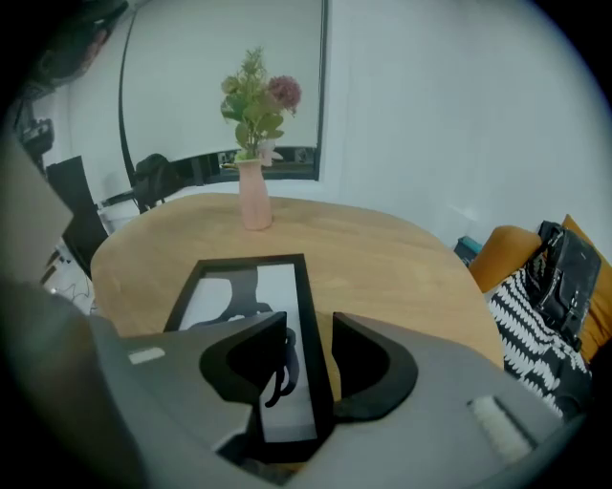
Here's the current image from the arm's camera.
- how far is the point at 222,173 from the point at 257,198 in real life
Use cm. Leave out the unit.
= 114.4
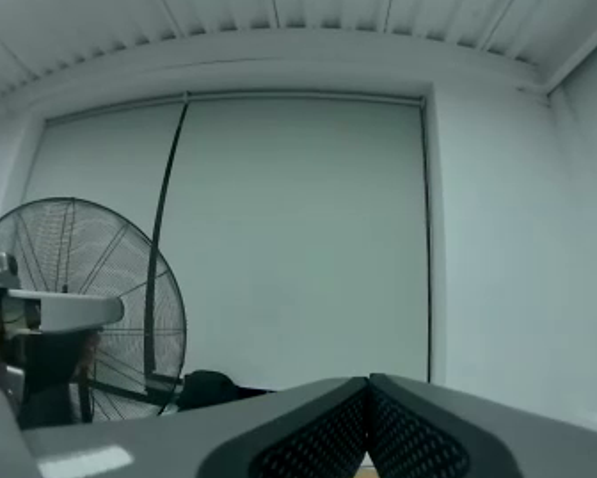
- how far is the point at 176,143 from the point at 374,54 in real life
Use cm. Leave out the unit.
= 143.8
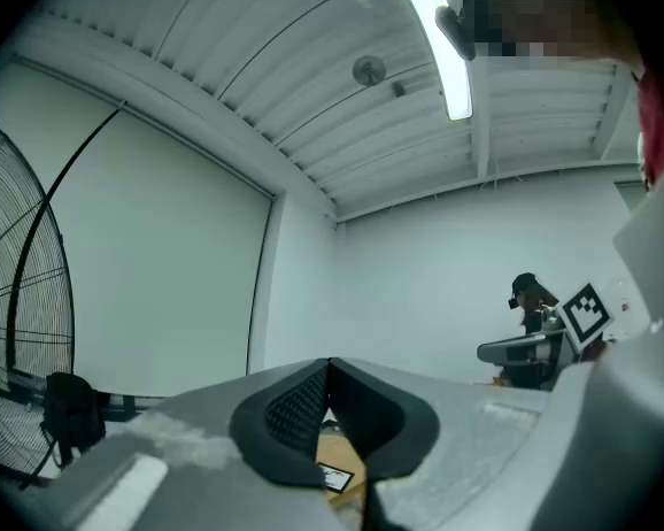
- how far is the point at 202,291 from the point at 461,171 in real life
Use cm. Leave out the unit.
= 272.9
